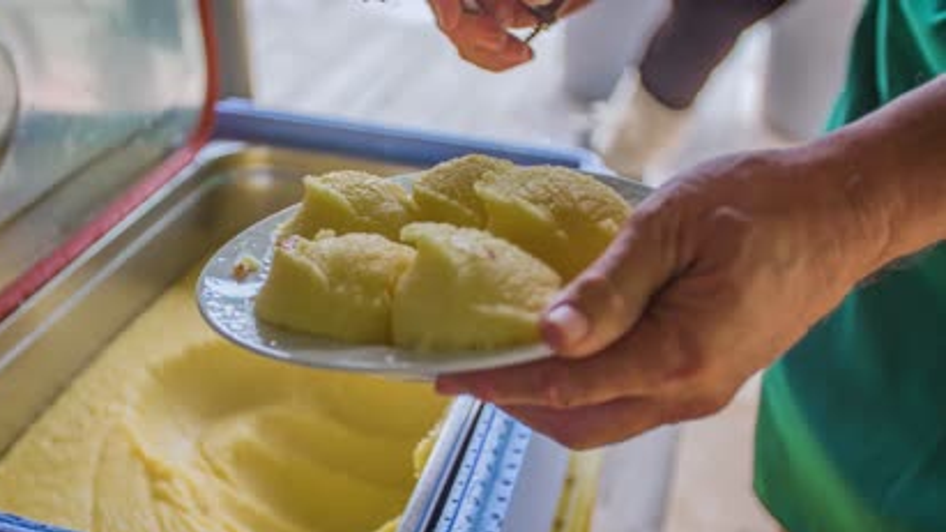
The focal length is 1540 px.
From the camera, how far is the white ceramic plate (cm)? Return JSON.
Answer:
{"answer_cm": 75.9}
